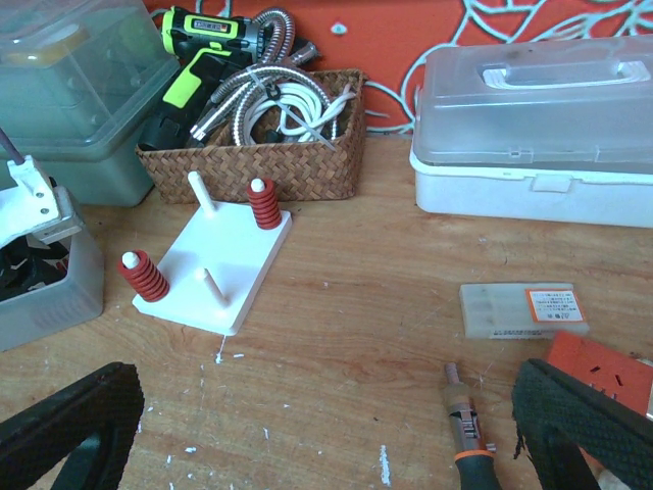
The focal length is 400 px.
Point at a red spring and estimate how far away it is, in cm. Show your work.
Pixel: (144, 278)
Edges: (132, 285), (155, 267)
Span in pixels = sqrt((155 - 132)**2 + (285 - 267)**2) = 29 px
Actual span ~ 2.7 cm
Distance from the camera = focal length * actual span / span in pixels = 400 * 2.7 / 29 = 37.2 cm
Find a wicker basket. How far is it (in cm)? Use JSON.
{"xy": [307, 170], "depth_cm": 44.6}
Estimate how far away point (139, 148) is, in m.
0.471
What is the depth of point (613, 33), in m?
0.439
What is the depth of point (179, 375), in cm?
36.4
